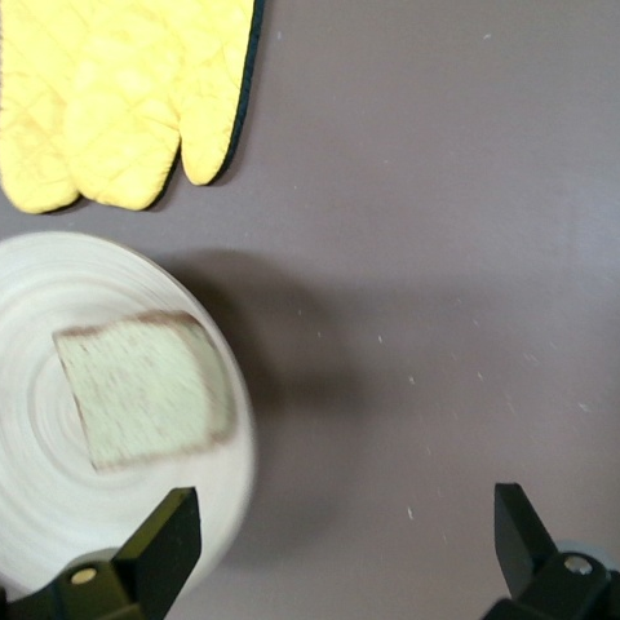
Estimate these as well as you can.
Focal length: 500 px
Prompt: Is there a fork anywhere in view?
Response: No, there isn't.

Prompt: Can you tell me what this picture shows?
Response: A slice of bread sits on a pale round plate on a grey-brown surface, with yellow quilted fabric with dark edging above it and two black gripper fingers at the bottom.

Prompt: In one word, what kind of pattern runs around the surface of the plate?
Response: Swirls

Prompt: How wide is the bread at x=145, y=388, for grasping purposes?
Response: 105 millimetres

